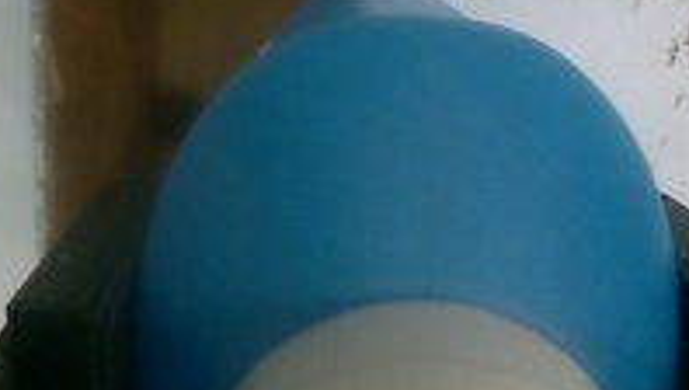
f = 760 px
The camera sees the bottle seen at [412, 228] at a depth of 7 centimetres.
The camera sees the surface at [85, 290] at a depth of 7 centimetres.
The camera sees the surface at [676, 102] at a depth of 44 centimetres.
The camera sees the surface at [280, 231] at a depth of 7 centimetres.
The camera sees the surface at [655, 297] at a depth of 8 centimetres.
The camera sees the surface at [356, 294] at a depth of 7 centimetres.
